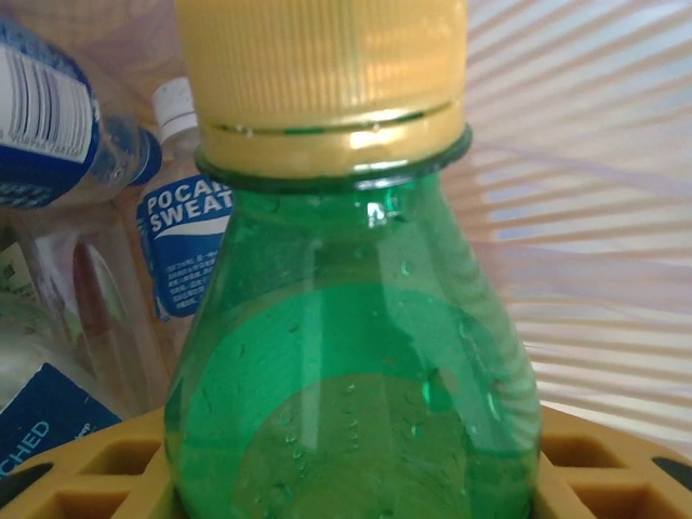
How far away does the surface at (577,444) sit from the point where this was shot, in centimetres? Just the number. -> 6.9
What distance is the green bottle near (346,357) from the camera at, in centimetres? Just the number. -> 5.4
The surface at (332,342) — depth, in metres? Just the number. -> 0.054
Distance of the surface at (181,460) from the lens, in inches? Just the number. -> 2.2
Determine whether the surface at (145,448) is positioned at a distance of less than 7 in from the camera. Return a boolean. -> true
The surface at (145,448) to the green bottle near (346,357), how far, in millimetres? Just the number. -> 43
